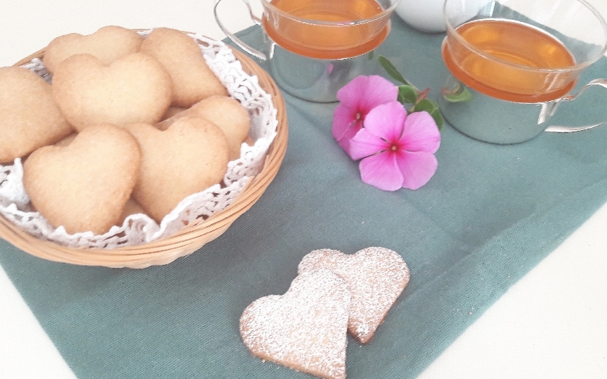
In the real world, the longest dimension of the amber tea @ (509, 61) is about 7.6 cm.
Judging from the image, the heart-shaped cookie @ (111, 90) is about 5.7 cm long.
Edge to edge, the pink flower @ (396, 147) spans 4.7 cm.
